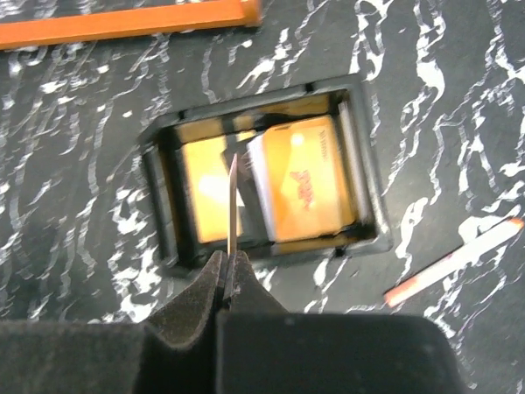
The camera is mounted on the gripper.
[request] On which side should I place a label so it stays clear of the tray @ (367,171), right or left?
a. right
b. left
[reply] b
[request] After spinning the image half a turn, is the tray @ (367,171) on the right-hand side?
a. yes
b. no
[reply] b
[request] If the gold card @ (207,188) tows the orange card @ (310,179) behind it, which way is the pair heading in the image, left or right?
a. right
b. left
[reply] b
